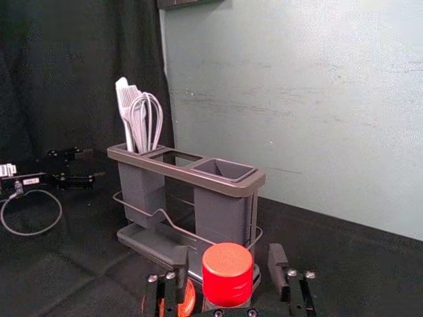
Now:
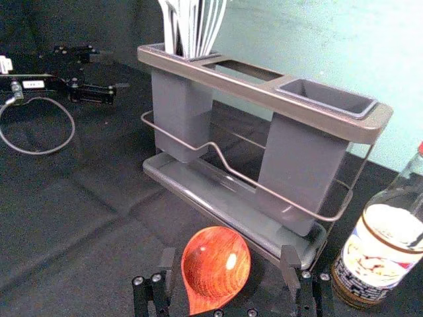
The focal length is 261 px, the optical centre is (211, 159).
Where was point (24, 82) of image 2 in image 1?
[24, 181]
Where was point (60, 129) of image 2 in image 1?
[50, 213]
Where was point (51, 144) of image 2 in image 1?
[43, 225]
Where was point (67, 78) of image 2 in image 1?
[57, 173]
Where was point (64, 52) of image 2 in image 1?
[55, 154]
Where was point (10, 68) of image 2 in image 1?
[15, 171]
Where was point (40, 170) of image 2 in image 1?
[33, 249]
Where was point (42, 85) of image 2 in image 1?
[38, 181]
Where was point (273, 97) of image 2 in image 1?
[188, 174]
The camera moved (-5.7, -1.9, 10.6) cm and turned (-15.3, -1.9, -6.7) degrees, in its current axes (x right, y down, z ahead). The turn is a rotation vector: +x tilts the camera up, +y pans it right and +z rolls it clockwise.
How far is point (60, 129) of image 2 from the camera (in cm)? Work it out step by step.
In image 1: (50, 213)
Lens distortion: small
With the camera's turn undone = (50, 213) rotated by (15.3, 1.9, 6.7) degrees = (62, 124)
Parallax in y = 124 − 129 = -5 px, too small to triangulate
Estimated depth ≈ 42.6 cm
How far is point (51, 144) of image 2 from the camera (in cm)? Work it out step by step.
In image 1: (43, 225)
Lens distortion: small
With the camera's turn undone = (43, 225) rotated by (15.3, 1.9, 6.7) degrees = (56, 135)
Parallax in y = 135 − 144 = -9 px, too small to triangulate
Estimated depth ≈ 39.2 cm
